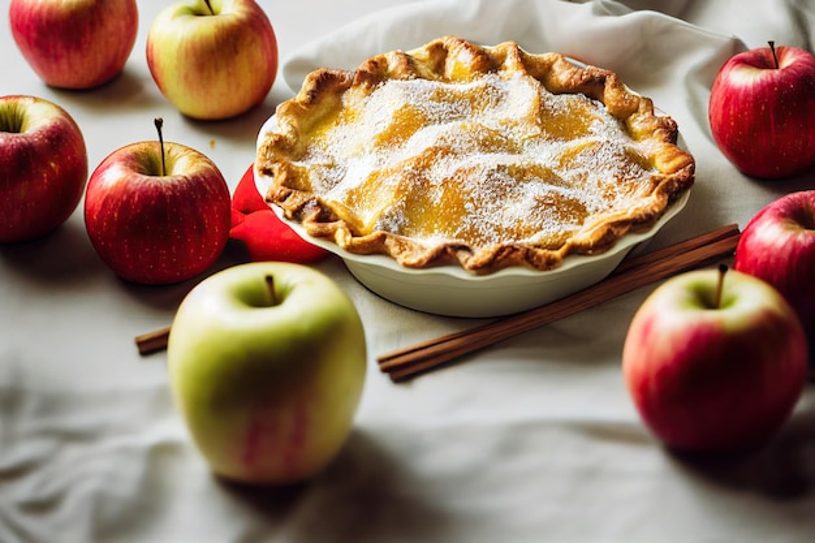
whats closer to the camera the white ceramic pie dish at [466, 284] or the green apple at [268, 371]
The green apple

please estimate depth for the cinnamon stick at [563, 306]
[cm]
77.0 centimeters

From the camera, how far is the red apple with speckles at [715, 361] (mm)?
658 millimeters

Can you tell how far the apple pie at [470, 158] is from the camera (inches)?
31.5 inches

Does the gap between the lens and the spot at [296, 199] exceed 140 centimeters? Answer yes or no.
No

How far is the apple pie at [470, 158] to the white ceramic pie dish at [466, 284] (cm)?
8.0 centimeters

